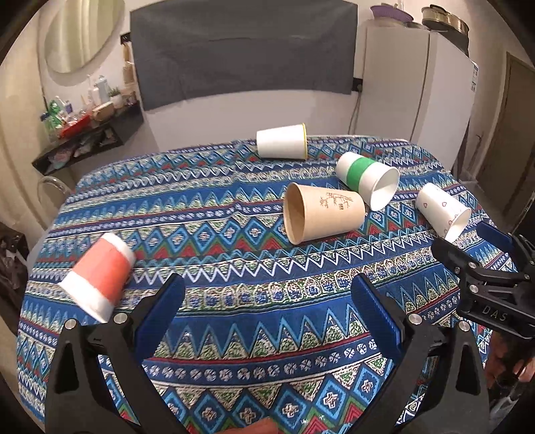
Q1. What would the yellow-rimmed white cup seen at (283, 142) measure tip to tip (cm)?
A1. 9.2 centimeters.

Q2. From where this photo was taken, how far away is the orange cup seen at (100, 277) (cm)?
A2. 15.1 centimeters.

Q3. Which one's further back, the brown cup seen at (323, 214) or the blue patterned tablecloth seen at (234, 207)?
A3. The blue patterned tablecloth.

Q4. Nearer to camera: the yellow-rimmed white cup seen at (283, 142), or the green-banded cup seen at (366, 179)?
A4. The green-banded cup.

